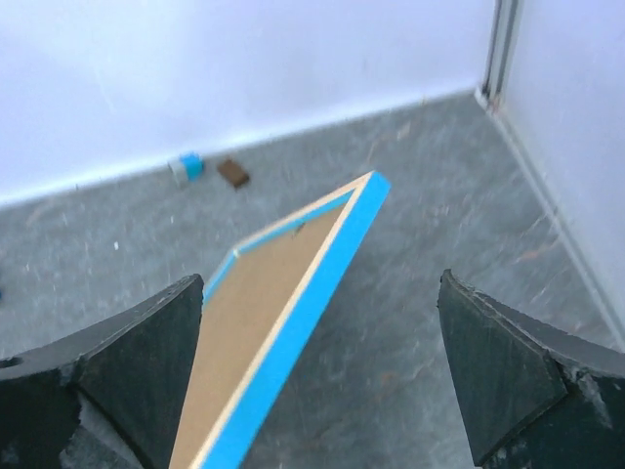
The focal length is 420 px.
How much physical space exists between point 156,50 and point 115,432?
647mm

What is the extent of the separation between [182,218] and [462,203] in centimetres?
43.3

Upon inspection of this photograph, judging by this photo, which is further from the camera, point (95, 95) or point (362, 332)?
point (95, 95)

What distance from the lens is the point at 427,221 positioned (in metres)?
0.59

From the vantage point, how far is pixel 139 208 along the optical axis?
72.1cm

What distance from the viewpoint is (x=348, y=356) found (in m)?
0.51

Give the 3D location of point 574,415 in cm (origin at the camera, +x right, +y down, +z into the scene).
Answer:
(4.3, 2.9, 6.7)

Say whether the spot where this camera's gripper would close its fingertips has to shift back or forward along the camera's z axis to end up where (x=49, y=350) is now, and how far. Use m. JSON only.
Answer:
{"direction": "back", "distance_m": 0.066}

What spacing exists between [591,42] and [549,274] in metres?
0.27

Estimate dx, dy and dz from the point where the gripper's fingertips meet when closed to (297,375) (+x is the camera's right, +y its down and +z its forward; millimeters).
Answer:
(-21, 153, 360)

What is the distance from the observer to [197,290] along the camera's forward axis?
14.1 centimetres

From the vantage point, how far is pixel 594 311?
0.47m

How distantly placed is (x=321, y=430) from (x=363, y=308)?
0.15 meters

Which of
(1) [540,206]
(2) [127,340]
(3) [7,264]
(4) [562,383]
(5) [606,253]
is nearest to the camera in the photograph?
(4) [562,383]

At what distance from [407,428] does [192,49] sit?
0.58 meters

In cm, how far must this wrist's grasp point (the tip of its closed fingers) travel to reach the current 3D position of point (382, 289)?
41.0

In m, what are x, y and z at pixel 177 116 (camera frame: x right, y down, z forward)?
(-0.227, -0.198, 0.717)

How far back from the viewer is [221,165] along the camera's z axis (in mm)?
721

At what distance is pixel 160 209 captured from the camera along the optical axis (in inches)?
27.92

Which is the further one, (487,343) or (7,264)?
(7,264)

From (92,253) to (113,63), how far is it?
297 mm

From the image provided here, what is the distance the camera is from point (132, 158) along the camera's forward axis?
0.78 m

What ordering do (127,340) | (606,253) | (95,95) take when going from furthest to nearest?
(95,95)
(606,253)
(127,340)

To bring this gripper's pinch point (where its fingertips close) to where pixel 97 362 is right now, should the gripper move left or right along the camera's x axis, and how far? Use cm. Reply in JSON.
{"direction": "left", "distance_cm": 4.3}

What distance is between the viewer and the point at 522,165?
0.60m

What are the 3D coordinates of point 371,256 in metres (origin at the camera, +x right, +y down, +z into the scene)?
(0.081, 0.030, 0.575)

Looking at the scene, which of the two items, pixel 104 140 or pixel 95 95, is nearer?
pixel 95 95
